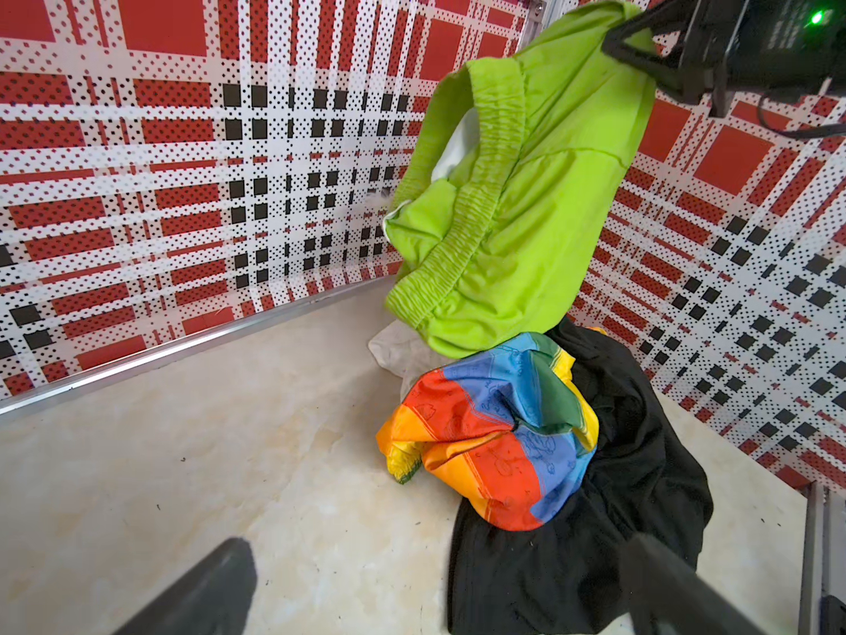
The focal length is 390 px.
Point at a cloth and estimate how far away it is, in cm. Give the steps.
Location: (492, 421)
Opposite edges: (427, 374), (577, 488)
Span in pixels = sqrt((577 - 427)**2 + (488 - 374)**2) = 188 px
Physical span ~ 19.6 cm
Depth = focal length * physical span / span in pixels = 390 * 19.6 / 188 = 40.7 cm
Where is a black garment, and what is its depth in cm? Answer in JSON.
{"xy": [530, 583], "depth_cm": 39.1}
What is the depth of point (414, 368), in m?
0.535
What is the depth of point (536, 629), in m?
0.365
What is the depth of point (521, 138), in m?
0.346
